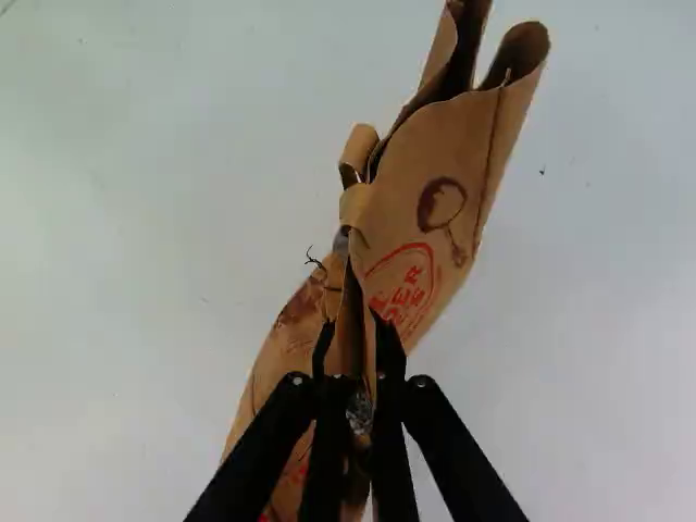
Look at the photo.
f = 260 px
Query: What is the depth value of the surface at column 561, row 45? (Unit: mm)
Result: Its depth is about 462 millimetres.
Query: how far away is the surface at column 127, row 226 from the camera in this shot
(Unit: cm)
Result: 41.3 centimetres or so.
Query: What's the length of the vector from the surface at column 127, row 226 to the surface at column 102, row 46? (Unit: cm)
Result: Approximately 34.9 centimetres.
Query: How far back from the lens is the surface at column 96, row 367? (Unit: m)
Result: It's 0.390 metres away.
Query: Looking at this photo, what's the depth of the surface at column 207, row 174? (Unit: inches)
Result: I'd say 16.7 inches.
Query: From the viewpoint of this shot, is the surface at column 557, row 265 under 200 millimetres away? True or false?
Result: False
